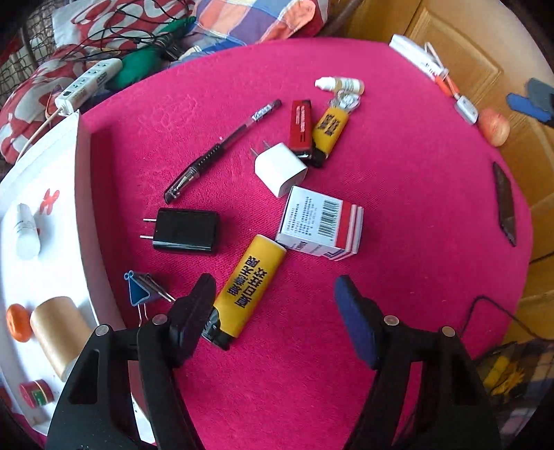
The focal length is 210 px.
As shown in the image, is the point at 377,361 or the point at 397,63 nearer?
the point at 377,361

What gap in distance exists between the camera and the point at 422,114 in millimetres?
233

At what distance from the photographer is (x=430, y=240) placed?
0.17 metres

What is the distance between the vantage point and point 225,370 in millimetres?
120

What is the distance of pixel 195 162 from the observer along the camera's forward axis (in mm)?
156

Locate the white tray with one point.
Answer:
[83, 194]

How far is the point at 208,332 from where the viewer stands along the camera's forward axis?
4.68 inches

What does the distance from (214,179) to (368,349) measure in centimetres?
15.2

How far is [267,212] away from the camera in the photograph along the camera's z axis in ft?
0.52

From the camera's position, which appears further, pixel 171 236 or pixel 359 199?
pixel 359 199

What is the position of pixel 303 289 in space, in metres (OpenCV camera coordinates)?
(0.020, 0.044, 0.144)

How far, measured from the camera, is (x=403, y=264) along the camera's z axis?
0.516 feet

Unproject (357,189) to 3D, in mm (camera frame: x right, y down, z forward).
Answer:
(72, -32, 173)

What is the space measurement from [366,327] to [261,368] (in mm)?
92

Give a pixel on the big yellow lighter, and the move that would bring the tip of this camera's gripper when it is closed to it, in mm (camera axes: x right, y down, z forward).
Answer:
(248, 291), offset (-16, 6, -2)

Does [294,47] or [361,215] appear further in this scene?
[294,47]

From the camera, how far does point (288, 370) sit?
125 mm

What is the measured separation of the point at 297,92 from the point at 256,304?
217 mm

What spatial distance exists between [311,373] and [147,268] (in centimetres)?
14.1
